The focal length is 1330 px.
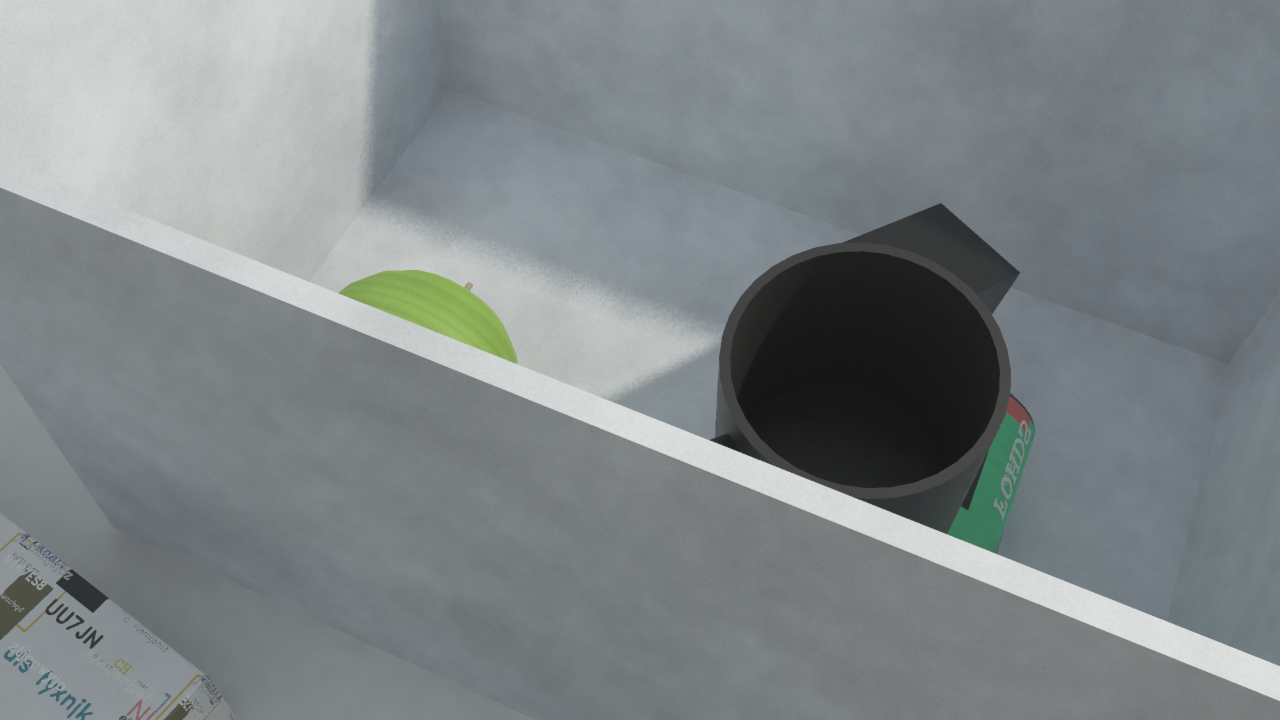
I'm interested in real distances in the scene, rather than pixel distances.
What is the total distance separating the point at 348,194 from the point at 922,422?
0.883 ft

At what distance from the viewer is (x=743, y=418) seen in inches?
13.97

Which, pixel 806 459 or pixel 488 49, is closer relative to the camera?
pixel 806 459

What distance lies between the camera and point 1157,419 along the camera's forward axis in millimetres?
536

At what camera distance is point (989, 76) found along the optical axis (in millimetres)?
488

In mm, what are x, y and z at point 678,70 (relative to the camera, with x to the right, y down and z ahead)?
(16, -121, 553)

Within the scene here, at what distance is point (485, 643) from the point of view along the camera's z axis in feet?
1.383

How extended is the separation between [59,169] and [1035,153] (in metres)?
0.343

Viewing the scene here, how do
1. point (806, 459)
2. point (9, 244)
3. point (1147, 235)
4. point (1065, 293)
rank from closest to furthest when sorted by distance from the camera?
point (9, 244) → point (806, 459) → point (1147, 235) → point (1065, 293)

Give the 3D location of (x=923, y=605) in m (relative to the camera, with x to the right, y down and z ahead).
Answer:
(0.059, 0.051, 0.278)

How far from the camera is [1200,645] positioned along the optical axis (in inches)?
9.98

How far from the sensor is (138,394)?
1.236 feet

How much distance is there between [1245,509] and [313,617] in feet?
1.068

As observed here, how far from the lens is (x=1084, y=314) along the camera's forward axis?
564 millimetres

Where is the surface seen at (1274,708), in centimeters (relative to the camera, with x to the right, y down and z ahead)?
(12.0, 6.6, 25.1)

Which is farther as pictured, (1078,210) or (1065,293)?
(1065,293)

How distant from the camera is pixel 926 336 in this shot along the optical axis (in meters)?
0.403

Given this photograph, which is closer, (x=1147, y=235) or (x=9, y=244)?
(x=9, y=244)

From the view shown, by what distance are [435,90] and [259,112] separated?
5.66 inches

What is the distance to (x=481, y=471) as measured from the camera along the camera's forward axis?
0.319 meters

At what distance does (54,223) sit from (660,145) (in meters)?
0.326

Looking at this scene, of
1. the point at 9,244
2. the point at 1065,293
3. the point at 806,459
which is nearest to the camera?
the point at 9,244

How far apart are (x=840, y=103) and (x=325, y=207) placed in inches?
8.49
